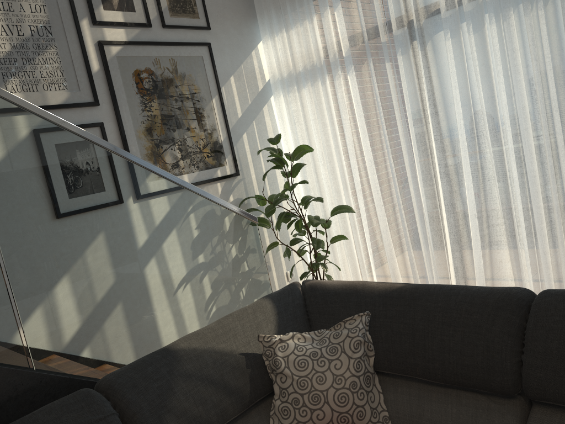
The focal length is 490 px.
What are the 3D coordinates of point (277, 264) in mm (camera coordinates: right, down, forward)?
(-42, 423, 3926)

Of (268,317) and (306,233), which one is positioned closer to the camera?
(268,317)

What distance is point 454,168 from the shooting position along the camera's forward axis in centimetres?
311

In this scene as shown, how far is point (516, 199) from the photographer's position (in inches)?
112

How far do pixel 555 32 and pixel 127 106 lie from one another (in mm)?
2483

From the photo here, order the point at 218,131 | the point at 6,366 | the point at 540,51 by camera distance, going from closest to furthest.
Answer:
the point at 6,366 → the point at 540,51 → the point at 218,131

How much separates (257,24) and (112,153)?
2.57m

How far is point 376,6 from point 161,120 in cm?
158

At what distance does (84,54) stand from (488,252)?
8.99 feet

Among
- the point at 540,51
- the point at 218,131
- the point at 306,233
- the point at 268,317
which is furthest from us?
the point at 306,233

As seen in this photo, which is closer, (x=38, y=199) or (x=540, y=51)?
(x=38, y=199)

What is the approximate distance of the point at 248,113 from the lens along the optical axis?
3810 millimetres

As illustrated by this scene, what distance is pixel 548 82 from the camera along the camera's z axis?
2.59 metres

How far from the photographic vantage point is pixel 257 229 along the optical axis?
2238mm

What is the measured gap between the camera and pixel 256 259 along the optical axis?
87.4 inches

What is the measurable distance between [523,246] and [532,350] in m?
1.73

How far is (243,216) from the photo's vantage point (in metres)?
2.18

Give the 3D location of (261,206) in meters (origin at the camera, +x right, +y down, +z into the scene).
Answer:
(-0.16, -0.04, 3.85)

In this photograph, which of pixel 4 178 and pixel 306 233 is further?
pixel 306 233

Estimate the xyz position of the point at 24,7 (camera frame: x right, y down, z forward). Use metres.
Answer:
(-1.41, -1.12, 2.67)

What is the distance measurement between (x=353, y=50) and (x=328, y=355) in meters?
2.36

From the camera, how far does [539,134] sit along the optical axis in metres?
2.78

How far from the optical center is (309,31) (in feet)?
11.7
